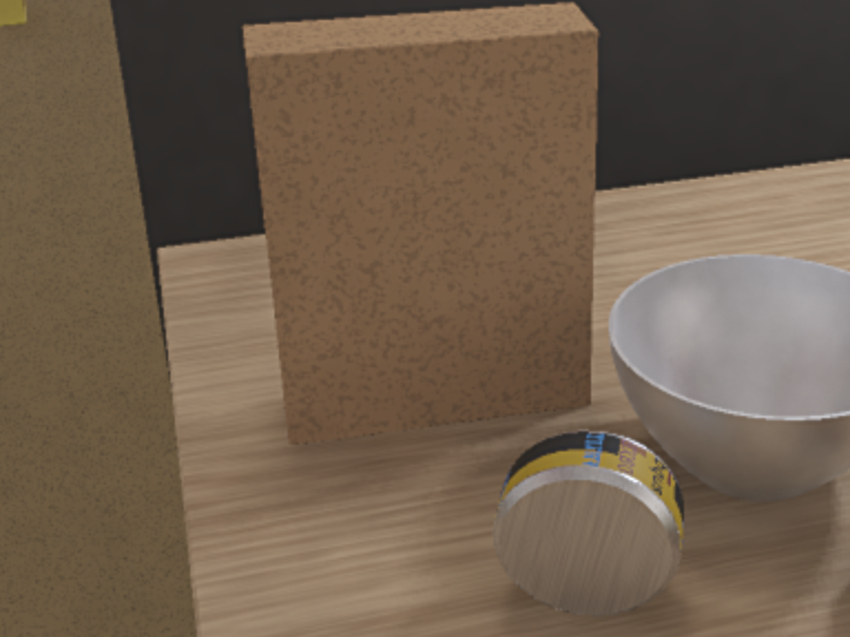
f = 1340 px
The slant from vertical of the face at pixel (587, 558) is 0°.
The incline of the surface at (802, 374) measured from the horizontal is 53°.
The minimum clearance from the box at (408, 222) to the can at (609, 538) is 122 mm.
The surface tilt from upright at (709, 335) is 29°.
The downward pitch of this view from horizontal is 30°.
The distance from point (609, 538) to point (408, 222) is 199 mm.
